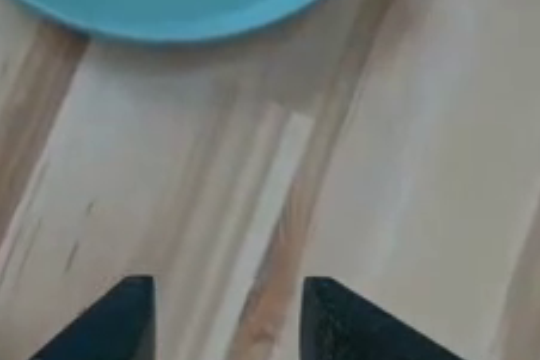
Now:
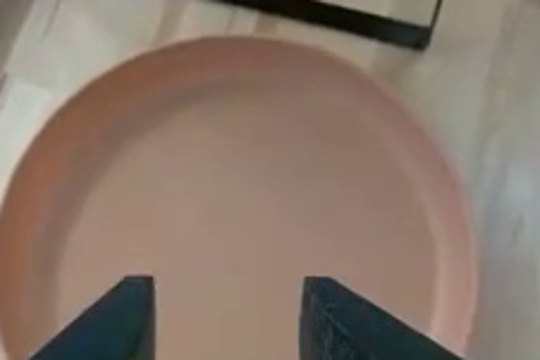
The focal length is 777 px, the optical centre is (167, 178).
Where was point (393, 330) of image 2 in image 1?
on the gripper
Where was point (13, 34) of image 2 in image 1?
out of view
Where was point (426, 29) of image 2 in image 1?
out of view
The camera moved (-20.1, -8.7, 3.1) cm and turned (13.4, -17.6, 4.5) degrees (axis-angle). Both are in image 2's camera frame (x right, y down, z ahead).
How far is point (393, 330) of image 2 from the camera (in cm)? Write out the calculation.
Match in image 1: it moves with the camera, so can't triangulate
Depth by eye: about 8.7 cm
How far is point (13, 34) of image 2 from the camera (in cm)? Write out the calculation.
Match in image 1: out of view, so can't triangulate
Depth by eye: about 36.7 cm
